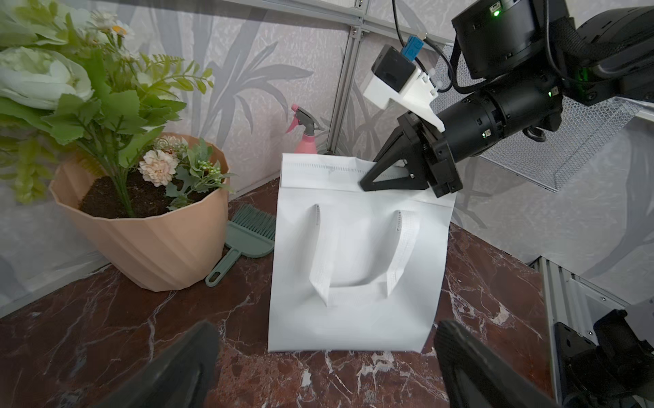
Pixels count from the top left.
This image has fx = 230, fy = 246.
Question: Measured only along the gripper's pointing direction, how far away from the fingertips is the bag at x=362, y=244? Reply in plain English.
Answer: The forward distance from the fingertips along the gripper's axis to the bag is 0.181 meters.

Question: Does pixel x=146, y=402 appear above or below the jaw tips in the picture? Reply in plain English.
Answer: Pixel x=146, y=402 appears below the jaw tips in the picture.

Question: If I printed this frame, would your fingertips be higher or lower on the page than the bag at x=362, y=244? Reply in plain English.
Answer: The fingertips are lower in the frame.

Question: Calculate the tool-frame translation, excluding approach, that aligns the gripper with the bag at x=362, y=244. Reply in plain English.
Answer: The sideways and vertical offset from the gripper's axis to the bag at x=362, y=244 is 0.047 meters to the right and 0.091 meters down.

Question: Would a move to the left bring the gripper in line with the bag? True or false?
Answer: False

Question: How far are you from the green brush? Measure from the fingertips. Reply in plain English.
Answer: The gap between the jaw tips and the green brush is about 0.441 meters.

